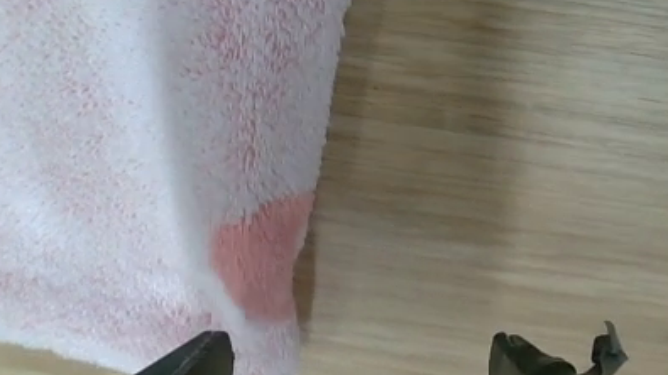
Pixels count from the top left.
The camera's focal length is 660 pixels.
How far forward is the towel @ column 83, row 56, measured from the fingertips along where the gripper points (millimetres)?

43 millimetres.

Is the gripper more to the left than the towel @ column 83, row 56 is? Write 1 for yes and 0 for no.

0

